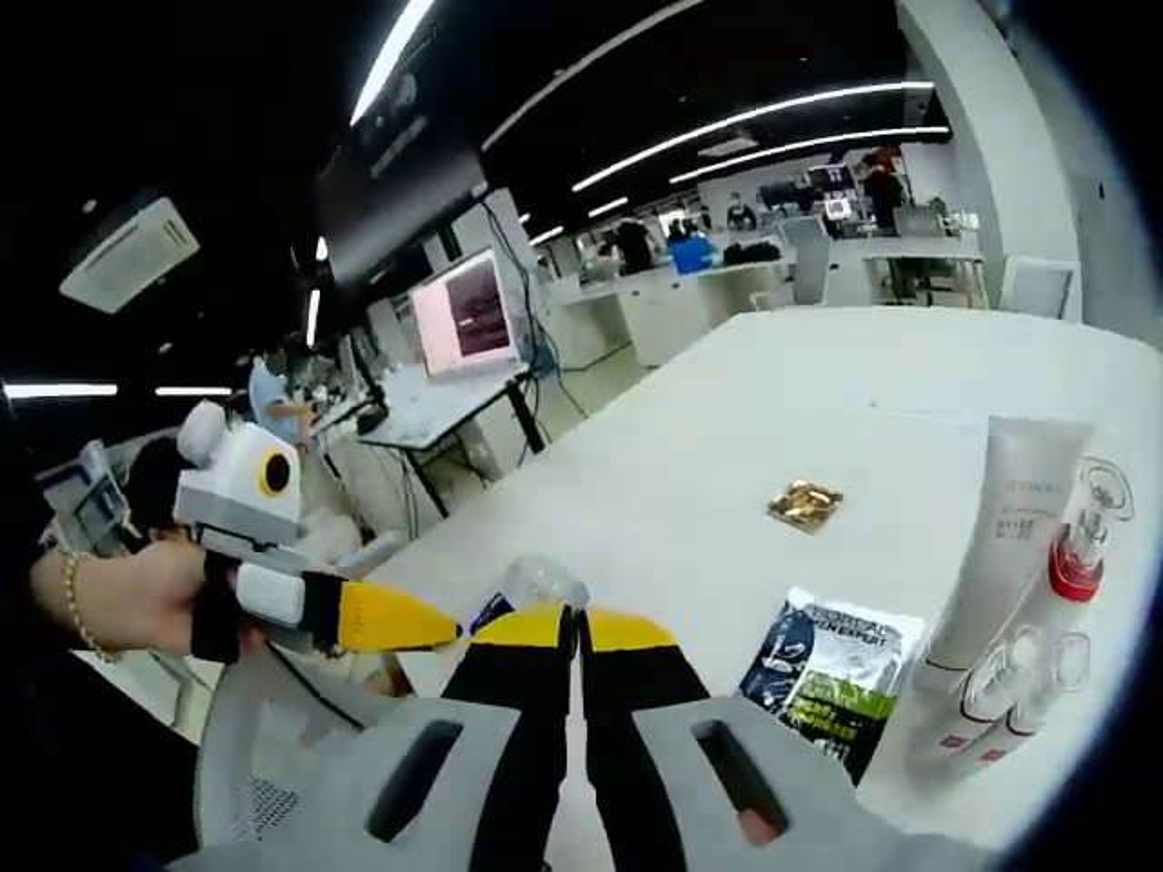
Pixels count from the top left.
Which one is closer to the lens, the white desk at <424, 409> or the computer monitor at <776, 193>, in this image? the white desk
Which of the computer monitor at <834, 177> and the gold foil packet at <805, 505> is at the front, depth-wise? the gold foil packet
